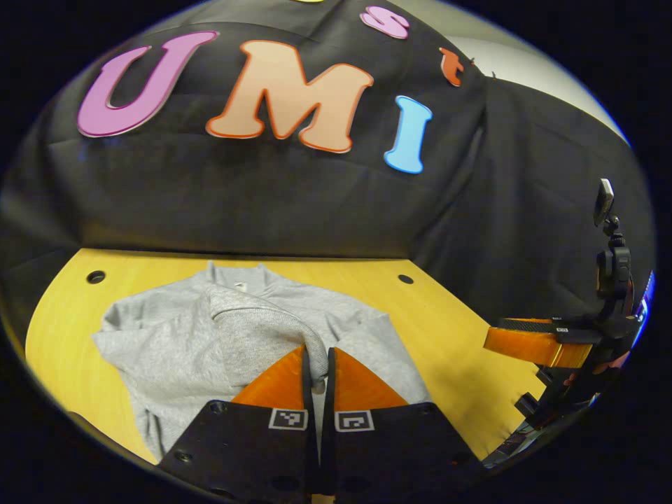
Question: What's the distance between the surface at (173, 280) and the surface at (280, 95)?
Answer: about 47.7cm

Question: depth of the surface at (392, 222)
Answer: about 64.1cm

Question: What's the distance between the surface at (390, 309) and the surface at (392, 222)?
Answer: about 29.3cm

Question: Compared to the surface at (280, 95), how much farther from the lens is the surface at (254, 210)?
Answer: about 13.4cm

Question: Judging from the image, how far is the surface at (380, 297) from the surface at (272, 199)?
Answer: about 35.7cm

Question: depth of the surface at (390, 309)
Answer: about 48.5cm

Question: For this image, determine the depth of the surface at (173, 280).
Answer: about 37.0cm

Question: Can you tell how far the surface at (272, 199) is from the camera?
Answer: about 46.5cm

